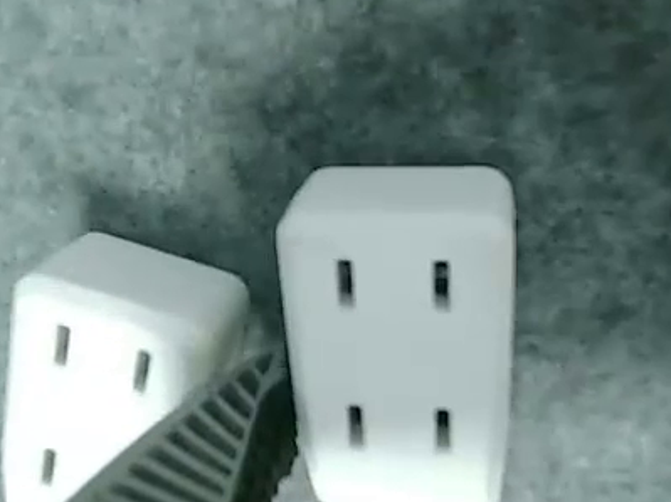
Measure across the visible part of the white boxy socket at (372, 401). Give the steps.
True size ≈ 3.3 cm
Edges: (295, 401), (510, 401)
Apparent size = 510 - 295 = 215 px
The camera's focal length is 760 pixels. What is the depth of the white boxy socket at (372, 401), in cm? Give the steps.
Depth = focal length × true size / apparent size = 760 × 3.3 / 215 = 11.7 cm
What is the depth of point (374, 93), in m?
0.117
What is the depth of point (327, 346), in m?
0.112
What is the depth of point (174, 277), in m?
0.129
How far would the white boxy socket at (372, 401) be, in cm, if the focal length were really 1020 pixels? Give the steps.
Depth = focal length × true size / apparent size = 1020 × 3.3 / 215 = 15.7 cm
